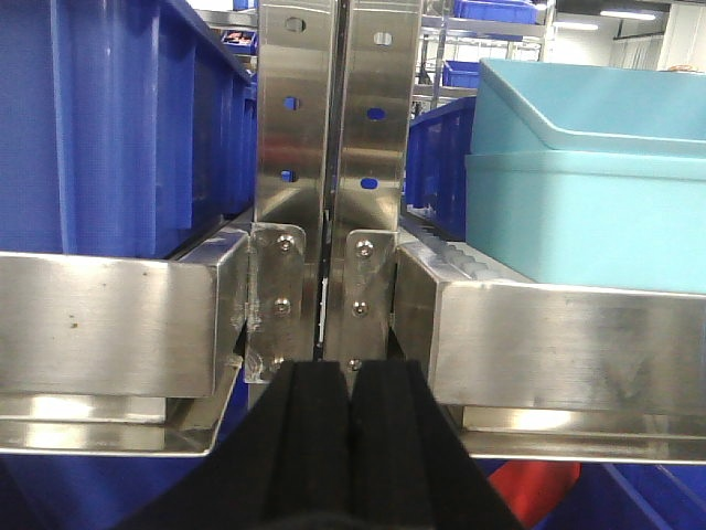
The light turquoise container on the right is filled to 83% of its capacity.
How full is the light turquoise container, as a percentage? It is 83% full.
How far back from the lens is pixel 500,326 (m)? 0.291
Along the viewing direction, how far away is pixel 100,347 (m)? 0.266
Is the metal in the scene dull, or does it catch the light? It catches the light, with bright reflections along the shelf edges.
Identify the one closer to the camera: the blue bin at 110,120 or the turquoise bin at 585,176. blue bin
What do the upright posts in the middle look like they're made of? They look like they're made of shiny metal, possibly stainless steel.
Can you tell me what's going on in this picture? Plastic containers in blue and light turquoise sit on metal shelving with upright posts in the middle, and dark gripper fingers reach in from the bottom edge.
